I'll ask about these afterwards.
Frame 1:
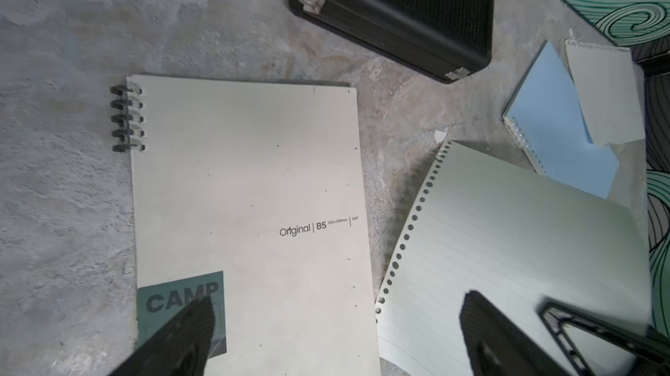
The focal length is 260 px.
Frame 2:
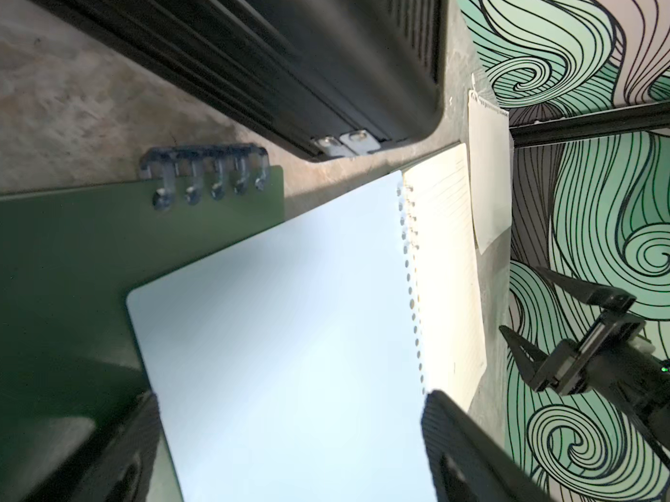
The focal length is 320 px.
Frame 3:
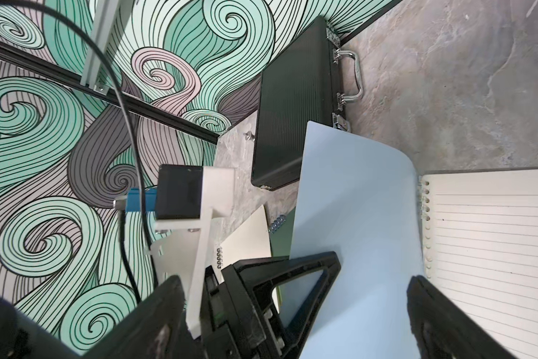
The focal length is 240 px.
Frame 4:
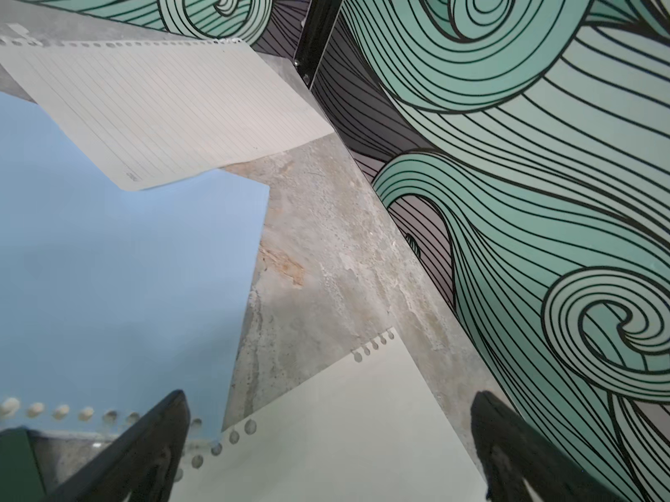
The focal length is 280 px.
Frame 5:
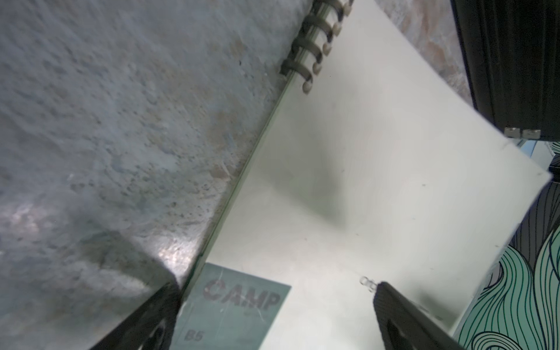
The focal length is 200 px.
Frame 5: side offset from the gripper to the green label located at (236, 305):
2.2 cm left
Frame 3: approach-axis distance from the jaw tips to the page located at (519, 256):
9.7 cm
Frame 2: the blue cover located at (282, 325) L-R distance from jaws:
0.3 cm left
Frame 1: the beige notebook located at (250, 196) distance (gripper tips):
14.6 cm
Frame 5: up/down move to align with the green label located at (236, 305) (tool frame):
2.1 cm down
